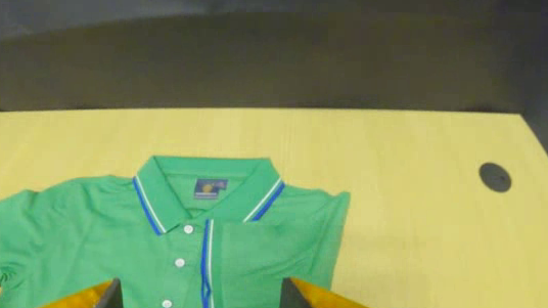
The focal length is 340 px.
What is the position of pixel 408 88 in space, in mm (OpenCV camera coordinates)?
(200, -103, 446)

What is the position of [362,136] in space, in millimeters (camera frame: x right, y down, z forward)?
(125, -26, 450)

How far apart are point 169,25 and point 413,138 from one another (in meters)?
0.370

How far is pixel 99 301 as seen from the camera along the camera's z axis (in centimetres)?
11.1

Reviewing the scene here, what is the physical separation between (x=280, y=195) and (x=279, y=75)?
0.184 metres

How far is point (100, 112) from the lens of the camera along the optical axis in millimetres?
495

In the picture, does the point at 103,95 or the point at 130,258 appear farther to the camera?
the point at 103,95

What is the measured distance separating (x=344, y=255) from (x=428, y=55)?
11.77 inches

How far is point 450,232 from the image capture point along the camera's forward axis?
0.325 metres

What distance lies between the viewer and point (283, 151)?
429 millimetres

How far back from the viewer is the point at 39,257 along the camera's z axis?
0.924 ft

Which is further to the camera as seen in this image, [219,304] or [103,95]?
[103,95]

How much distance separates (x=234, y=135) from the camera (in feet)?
1.483

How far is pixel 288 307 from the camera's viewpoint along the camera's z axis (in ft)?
0.453

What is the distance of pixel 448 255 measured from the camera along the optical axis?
0.303 metres

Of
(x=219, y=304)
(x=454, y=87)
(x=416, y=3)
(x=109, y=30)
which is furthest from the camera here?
(x=454, y=87)

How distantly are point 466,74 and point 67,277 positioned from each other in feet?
1.898

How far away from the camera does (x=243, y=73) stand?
1.416 ft

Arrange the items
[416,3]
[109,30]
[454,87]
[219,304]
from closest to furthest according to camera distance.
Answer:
[219,304]
[416,3]
[109,30]
[454,87]

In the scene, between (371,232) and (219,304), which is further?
(371,232)

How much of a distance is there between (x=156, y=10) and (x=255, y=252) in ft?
1.080

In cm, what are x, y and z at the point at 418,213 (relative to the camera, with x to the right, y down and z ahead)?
(16.9, 7.6, 34.9)

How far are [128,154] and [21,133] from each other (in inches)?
9.45
